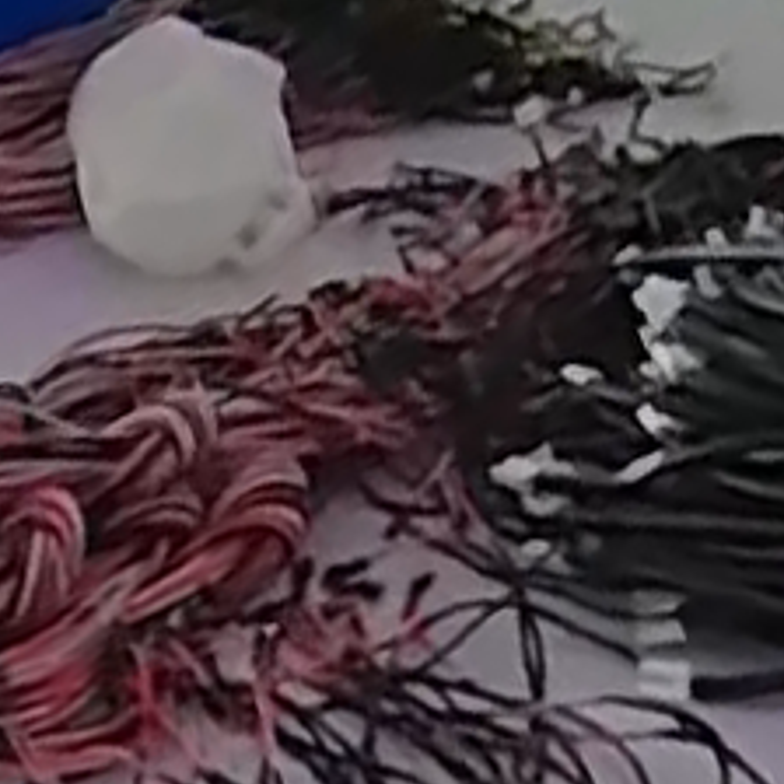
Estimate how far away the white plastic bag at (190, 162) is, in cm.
118.4
